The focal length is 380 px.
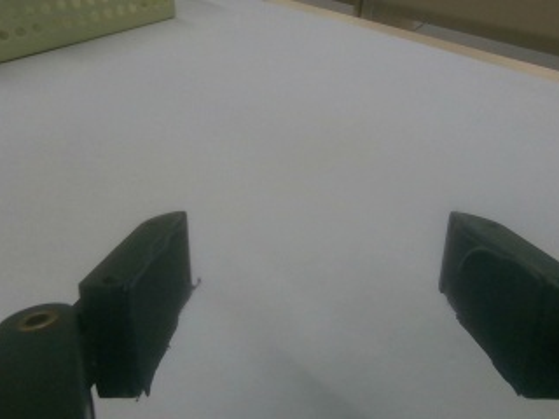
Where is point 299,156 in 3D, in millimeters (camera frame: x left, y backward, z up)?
(-13, -253, 36)

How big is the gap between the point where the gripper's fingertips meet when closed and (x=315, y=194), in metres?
0.12

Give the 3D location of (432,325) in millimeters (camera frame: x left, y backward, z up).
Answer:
(-66, -163, -50)

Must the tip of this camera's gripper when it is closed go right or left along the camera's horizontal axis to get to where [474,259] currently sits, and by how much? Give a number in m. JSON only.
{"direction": "right", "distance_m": 0.033}

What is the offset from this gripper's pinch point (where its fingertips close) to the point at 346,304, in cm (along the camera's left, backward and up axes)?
(-2.0, -5.7, -3.6)

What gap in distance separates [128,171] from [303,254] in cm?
12.5

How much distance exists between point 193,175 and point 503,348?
195mm

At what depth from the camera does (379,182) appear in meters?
0.23

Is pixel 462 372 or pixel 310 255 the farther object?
pixel 310 255

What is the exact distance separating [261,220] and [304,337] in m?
0.07

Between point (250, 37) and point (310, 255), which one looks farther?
point (250, 37)

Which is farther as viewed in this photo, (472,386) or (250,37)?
(250,37)

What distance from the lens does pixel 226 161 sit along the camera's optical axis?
0.814 feet

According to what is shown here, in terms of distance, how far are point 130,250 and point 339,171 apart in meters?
0.18

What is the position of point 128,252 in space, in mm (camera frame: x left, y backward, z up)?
(30, -76, -9)

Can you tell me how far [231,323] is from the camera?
0.529 feet

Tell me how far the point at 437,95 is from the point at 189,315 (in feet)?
0.92

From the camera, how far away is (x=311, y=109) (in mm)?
302

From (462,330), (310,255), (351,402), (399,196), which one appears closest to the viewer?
(351,402)

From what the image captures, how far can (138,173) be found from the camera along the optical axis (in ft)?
0.77

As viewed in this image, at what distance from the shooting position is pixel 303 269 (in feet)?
0.60

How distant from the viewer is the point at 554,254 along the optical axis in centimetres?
19.4

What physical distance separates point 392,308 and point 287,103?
19.5 cm

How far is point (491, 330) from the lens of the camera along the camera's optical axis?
0.08m

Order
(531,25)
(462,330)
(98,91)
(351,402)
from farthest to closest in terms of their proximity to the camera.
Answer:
(531,25), (98,91), (462,330), (351,402)

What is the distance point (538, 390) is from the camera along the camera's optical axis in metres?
0.07

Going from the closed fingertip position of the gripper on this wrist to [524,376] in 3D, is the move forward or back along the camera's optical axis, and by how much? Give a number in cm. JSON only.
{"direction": "back", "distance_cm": 4.2}
